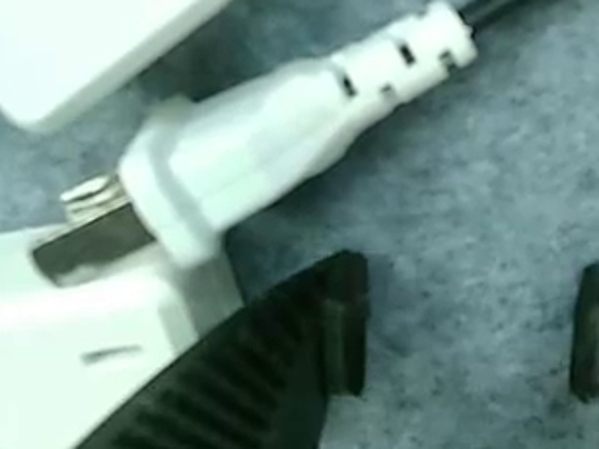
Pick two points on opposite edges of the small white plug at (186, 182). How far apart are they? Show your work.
Real size ≈ 4.5 cm
Opposite edges: (62, 277), (399, 20)
Size in the image = √((399 - 62)² + (277 - 20)²) = 424 px
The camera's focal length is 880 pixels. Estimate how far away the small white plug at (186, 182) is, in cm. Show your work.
Distance from the camera = focal length · real size / size in the image = 880 · 4.5 / 424 = 9.3 cm
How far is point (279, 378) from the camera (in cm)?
9.6
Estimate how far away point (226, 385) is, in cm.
9.3
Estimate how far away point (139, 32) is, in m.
0.082
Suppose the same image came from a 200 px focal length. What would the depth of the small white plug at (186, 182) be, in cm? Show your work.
Distance from the camera = focal length · real size / size in the image = 200 · 4.5 / 424 = 2.1 cm
